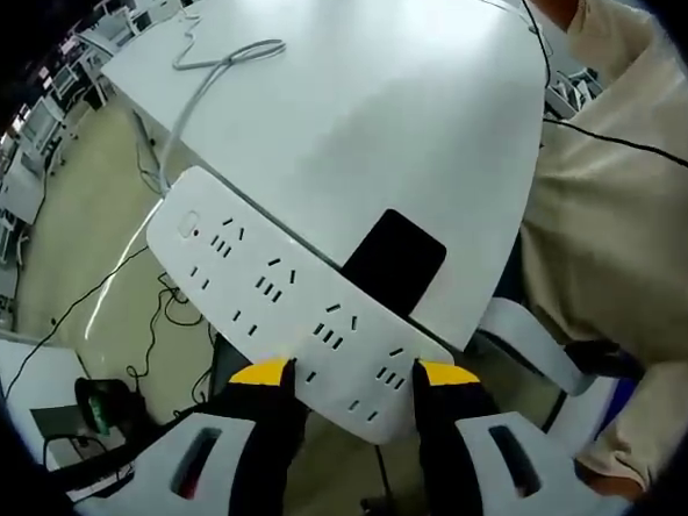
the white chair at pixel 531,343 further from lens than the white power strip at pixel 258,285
Yes.

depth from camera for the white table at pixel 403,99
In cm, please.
19.0 centimetres.

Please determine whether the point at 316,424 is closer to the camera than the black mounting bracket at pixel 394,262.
No.

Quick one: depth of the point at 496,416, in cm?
5.1 centimetres.

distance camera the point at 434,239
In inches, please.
6.1 inches.

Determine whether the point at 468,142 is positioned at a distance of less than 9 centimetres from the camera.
No.

